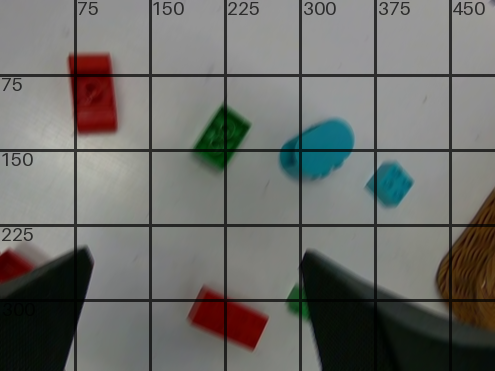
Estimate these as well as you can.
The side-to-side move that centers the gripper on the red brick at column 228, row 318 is 2.2 cm to the right.
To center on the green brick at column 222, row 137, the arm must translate right.
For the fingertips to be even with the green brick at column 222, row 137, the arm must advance 16.6 cm.
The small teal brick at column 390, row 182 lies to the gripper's right.
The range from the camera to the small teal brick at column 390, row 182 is 35.7 cm.
